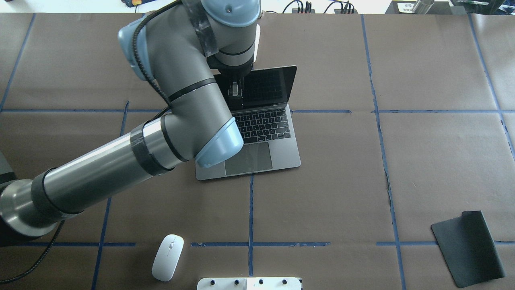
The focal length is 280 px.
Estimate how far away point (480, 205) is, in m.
0.797
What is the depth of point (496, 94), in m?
0.932
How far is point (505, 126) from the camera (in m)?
0.890
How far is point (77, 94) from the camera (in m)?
0.911
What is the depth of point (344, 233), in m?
0.767
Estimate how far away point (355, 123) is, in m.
0.888
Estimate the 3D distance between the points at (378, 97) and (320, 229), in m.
0.474
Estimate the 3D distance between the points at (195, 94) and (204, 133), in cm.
5.2
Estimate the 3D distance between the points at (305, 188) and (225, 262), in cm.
29.8
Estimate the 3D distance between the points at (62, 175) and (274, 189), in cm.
52.7
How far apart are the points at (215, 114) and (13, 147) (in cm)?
82.3
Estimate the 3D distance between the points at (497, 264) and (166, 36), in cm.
94.5
